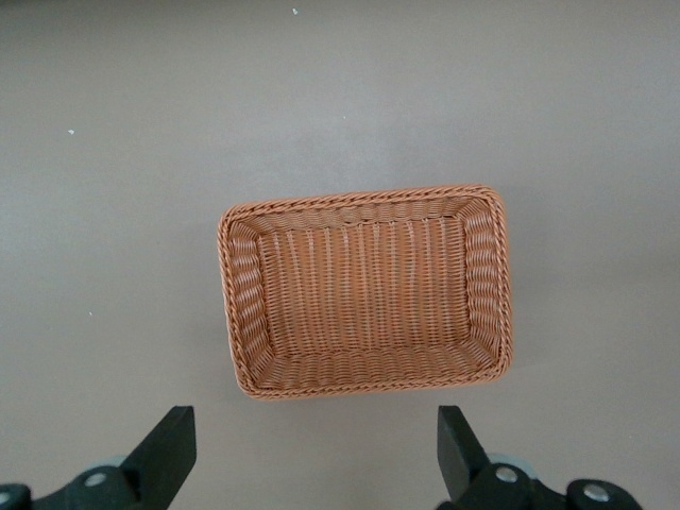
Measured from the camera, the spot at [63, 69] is 20.9 inches away.
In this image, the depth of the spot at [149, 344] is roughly 22.5 inches.
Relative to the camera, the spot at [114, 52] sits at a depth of 20.8 inches.
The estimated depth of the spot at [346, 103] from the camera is 21.0 inches.
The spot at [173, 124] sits 21.2 inches from the camera.
